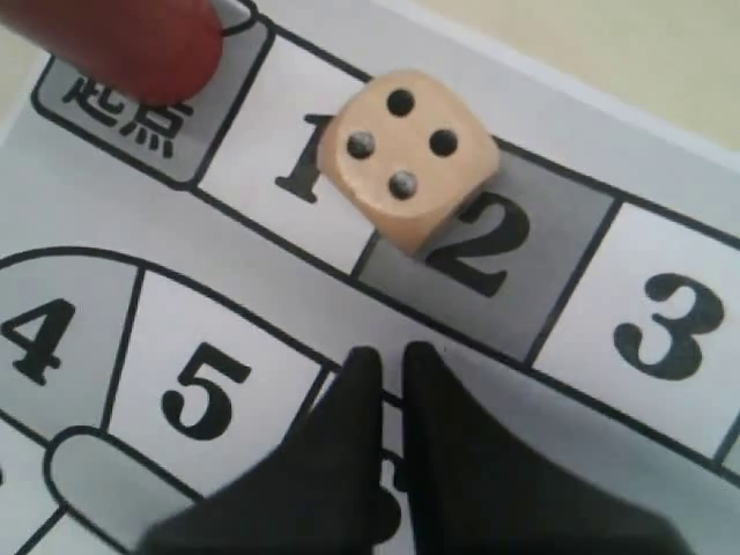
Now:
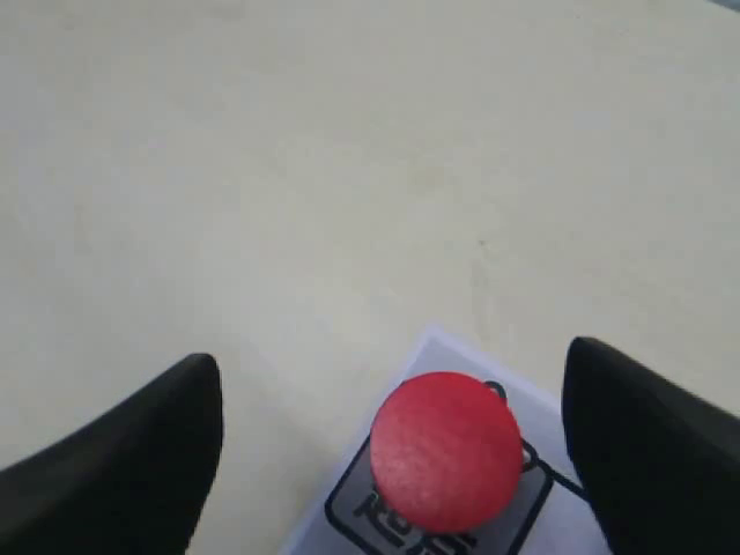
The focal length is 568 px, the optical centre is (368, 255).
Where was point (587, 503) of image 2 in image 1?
on the gripper
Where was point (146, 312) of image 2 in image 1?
out of view
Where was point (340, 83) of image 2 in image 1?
out of view
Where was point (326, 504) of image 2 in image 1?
[32, 95]
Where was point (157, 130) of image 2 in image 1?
out of view
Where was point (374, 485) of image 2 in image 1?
[80, 69]
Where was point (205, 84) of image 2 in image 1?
out of view
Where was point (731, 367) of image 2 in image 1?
out of view
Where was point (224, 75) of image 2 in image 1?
out of view
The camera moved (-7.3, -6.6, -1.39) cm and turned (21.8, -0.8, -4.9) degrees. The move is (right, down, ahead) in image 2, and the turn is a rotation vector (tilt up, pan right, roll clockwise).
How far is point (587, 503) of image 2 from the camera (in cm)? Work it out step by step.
Match in image 1: it moves with the camera, so can't triangulate
Depth ≈ 6.6 cm
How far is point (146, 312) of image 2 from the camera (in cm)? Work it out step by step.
Match in image 1: out of view, so can't triangulate
Depth ≈ 20.9 cm
